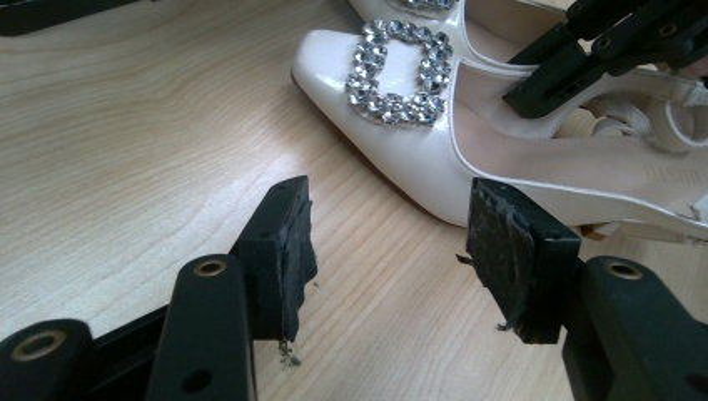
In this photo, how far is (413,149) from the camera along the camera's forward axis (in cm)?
15.3

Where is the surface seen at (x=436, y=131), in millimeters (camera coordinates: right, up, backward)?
(34, 29, -150)

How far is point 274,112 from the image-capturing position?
172mm

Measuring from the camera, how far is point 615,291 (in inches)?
2.45

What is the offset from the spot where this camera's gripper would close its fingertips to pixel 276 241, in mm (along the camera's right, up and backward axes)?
(-25, -6, 39)

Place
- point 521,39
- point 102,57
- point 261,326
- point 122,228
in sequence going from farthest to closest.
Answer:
point 521,39 > point 102,57 > point 122,228 > point 261,326

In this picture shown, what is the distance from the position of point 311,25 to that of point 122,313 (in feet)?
0.551

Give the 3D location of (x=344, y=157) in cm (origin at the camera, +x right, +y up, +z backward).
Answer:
(-0.5, 2.1, -17.8)

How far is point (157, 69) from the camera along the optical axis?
0.157 m

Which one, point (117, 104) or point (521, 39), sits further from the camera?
point (521, 39)

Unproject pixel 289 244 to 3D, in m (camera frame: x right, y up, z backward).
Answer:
(-0.014, -0.010, -0.082)

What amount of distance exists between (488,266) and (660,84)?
0.492 feet

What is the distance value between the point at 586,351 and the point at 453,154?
3.79 inches

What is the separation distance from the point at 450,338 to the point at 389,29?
0.461 ft

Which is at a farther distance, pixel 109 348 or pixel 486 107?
pixel 486 107

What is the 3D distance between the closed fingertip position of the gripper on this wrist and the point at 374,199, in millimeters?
64

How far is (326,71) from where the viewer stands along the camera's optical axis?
6.05 inches

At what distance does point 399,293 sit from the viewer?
16.2 cm

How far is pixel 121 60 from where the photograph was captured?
152 millimetres

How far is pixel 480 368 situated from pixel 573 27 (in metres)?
0.177

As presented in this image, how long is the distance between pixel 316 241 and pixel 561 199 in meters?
0.108

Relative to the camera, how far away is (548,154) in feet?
0.627

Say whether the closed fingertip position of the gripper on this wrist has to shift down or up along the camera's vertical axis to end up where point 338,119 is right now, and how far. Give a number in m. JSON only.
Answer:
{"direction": "up", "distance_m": 0.037}

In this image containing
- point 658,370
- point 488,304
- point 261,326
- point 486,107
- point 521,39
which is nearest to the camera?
point 658,370

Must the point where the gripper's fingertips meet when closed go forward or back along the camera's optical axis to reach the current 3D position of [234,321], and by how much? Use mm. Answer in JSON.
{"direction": "back", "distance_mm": 54}

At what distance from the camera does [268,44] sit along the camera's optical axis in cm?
18.6

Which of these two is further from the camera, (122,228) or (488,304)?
(488,304)
